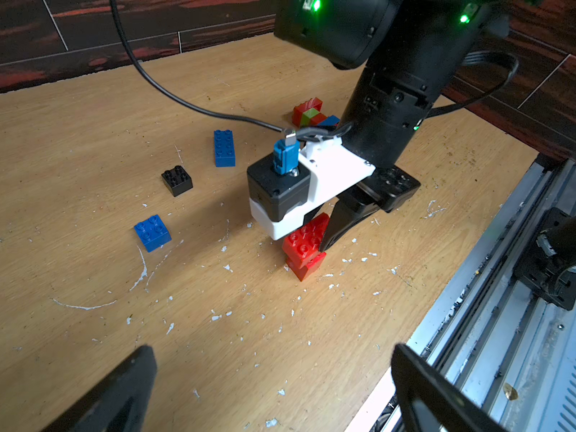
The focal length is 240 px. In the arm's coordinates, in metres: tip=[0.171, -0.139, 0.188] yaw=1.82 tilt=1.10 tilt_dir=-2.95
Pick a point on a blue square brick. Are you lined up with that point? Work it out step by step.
Blue square brick: at (153, 232)
Spot straight below the gripper: (243, 386)
Error right in the picture ≈ -0.122 m
Error up in the picture ≈ 0.149 m
Picture right, in the arm's axes = (cos(yaw), sin(yaw)) = (cos(1.82), sin(1.82)) = (-0.247, 0.969)
Picture up, in the arm's axes = (-sin(yaw), cos(yaw)) = (-0.969, -0.247)
Move = error right × picture right + error up × picture up = -0.122 × (-0.247, 0.969) + 0.149 × (-0.969, -0.247) = (-0.114, -0.155) m
Goal = tip + move = (0.171, -0.139) + (-0.114, -0.155) = (0.057, -0.294) m
Distance to move = √((-0.114)² + (-0.155)²) = 0.192 m
Lined up (within 0.02 m)? 0.192 ≥ 0.02, so no
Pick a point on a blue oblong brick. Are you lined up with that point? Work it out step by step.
Blue oblong brick: at (224, 148)
Spot straight below the gripper: (243, 386)
Error right in the picture ≈ -0.049 m
Error up in the picture ≈ 0.305 m
Picture right, in the arm's axes = (cos(yaw), sin(yaw)) = (cos(1.82), sin(1.82)) = (-0.247, 0.969)
Picture up, in the arm's axes = (-sin(yaw), cos(yaw)) = (-0.969, -0.247)
Move = error right × picture right + error up × picture up = -0.049 × (-0.247, 0.969) + 0.305 × (-0.969, -0.247) = (-0.283, -0.123) m
Goal = tip + move = (0.171, -0.139) + (-0.283, -0.123) = (-0.112, -0.262) m
Distance to move = √((-0.283)² + (-0.123)²) = 0.309 m
Lined up (within 0.02 m)? 0.309 ≥ 0.02, so no
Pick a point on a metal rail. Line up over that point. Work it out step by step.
Metal rail: at (512, 299)
Spot straight below the gripper: (243, 386)
Error right in the picture ≈ 0.365 m
Error up in the picture ≈ 0.096 m
Picture right, in the arm's axes = (cos(yaw), sin(yaw)) = (cos(1.82), sin(1.82)) = (-0.247, 0.969)
Picture up, in the arm's axes = (-sin(yaw), cos(yaw)) = (-0.969, -0.247)
Move = error right × picture right + error up × picture up = 0.365 × (-0.247, 0.969) + 0.096 × (-0.969, -0.247) = (-0.183, 0.330) m
Goal = tip + move = (0.171, -0.139) + (-0.183, 0.330) = (-0.012, 0.191) m
Distance to move = √((-0.183)² + 0.330²) = 0.377 m
Lined up before the move (within 0.02 m)? 0.377 ≥ 0.02, so no
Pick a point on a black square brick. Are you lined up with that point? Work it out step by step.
Black square brick: at (177, 180)
Spot straight below the gripper: (243, 386)
Error right in the picture ≈ -0.109 m
Error up in the picture ≈ 0.229 m
Picture right, in the arm's axes = (cos(yaw), sin(yaw)) = (cos(1.82), sin(1.82)) = (-0.247, 0.969)
Picture up, in the arm's axes = (-sin(yaw), cos(yaw)) = (-0.969, -0.247)
Move = error right × picture right + error up × picture up = -0.109 × (-0.247, 0.969) + 0.229 × (-0.969, -0.247) = (-0.195, -0.162) m
Goal = tip + move = (0.171, -0.139) + (-0.195, -0.162) = (-0.024, -0.301) m
Distance to move = √((-0.195)² + (-0.162)²) = 0.254 m
Lined up (within 0.02 m)? 0.254 ≥ 0.02, so no
